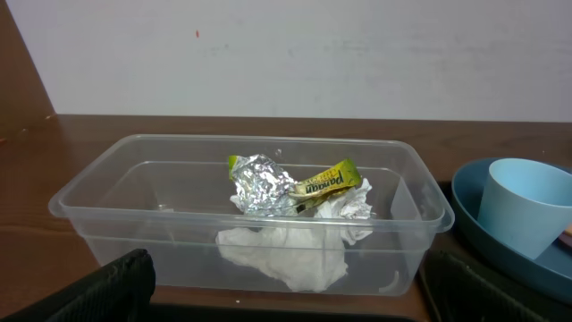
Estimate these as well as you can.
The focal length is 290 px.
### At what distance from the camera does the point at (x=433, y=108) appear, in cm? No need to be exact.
~58cm.

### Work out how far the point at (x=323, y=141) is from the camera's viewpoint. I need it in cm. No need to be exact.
~32cm.

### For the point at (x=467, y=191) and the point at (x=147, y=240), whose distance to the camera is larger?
The point at (x=467, y=191).

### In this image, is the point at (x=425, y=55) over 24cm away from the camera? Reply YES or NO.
YES.

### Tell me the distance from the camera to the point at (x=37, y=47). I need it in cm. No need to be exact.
~55cm.

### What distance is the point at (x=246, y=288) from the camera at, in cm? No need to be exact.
~26cm.

